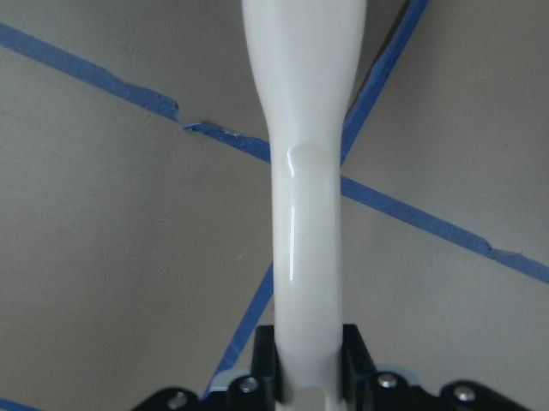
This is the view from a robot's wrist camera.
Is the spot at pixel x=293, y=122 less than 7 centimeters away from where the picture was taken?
no
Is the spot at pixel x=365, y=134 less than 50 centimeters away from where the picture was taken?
yes
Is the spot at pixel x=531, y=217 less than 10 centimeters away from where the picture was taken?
no
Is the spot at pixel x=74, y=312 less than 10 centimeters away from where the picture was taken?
no
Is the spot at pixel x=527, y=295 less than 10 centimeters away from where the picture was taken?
no
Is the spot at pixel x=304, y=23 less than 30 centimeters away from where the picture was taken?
yes
